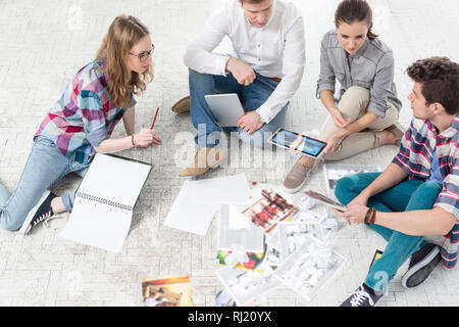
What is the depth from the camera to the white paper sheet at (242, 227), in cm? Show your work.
Edges: (233, 204), (233, 248)
True size across the view: about 20.5 cm
Size in the image = 248 - 204 = 44 px
Focal length: about 470 px
Depth = focal length * true size / size in the image = 470 * 20.5 / 44 = 219.0 cm
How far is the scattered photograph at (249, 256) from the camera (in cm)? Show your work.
Edges: (216, 258), (266, 254)
True size across the view: about 22.5 cm
Size in the image = sqrt((266 - 216)^2 + (258 - 254)^2) = 50 px
Depth = focal length * true size / size in the image = 470 * 22.5 / 50 = 211.5 cm
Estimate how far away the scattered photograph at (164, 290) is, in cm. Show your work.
Edges: (142, 295), (192, 290)
True size across the view: about 21.1 cm
Size in the image = sqrt((192 - 142)^2 + (295 - 290)^2) = 50 px
Depth = focal length * true size / size in the image = 470 * 21.1 / 50 = 198.3 cm
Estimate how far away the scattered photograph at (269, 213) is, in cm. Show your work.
Edges: (261, 189), (289, 217)
True size across the view: about 19.5 cm
Size in the image = sqrt((289 - 261)^2 + (217 - 189)^2) = 40 px
Depth = focal length * true size / size in the image = 470 * 19.5 / 40 = 229.1 cm
